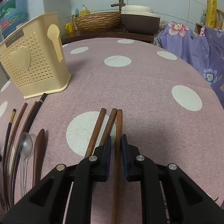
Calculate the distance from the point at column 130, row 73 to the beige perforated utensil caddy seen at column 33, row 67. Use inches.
7.9 inches
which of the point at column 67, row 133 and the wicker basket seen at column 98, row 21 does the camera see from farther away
The wicker basket seen at column 98, row 21
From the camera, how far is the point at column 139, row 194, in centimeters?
8.9 centimeters
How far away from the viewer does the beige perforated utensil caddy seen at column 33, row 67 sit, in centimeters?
14.2 centimeters
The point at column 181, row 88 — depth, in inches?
7.3 inches
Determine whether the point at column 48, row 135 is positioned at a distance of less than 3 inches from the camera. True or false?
False
